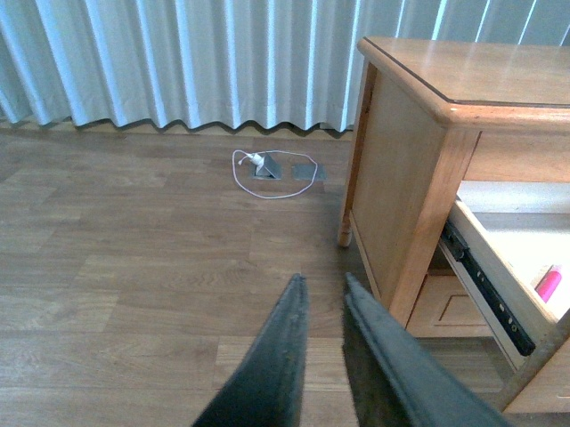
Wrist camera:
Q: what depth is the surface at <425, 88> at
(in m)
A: ~0.4 m
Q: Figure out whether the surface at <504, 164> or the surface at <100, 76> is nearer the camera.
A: The surface at <504, 164>
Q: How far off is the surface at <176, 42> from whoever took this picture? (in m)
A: ~1.3 m
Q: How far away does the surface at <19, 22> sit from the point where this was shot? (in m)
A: ~1.3 m
